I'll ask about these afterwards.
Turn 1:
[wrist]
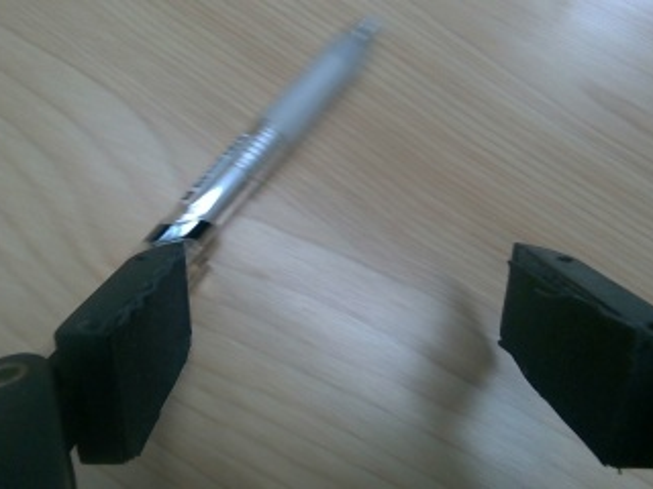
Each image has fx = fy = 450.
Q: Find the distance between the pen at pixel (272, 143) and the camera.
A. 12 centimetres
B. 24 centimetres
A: A
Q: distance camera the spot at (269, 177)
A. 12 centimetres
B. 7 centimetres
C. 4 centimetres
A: A
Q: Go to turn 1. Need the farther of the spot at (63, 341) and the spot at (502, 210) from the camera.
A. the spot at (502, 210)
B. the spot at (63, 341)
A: A
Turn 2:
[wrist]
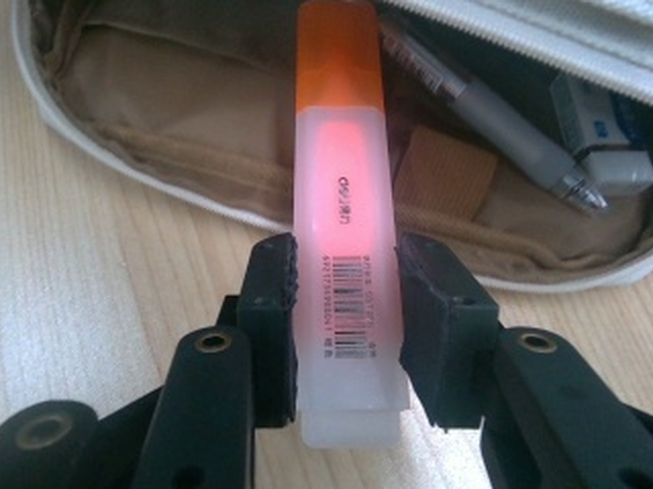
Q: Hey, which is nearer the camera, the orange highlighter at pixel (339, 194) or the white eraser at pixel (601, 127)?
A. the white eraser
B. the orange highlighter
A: B
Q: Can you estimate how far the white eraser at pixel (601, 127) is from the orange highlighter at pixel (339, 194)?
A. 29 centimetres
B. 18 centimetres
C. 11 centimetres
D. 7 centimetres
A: C
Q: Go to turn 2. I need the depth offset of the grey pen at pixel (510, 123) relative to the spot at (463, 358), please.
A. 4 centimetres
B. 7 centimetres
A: B
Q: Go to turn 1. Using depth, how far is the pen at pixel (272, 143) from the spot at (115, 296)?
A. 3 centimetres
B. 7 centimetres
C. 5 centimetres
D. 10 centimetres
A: B
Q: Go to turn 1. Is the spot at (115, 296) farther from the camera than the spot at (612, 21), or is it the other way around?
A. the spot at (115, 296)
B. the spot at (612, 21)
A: B
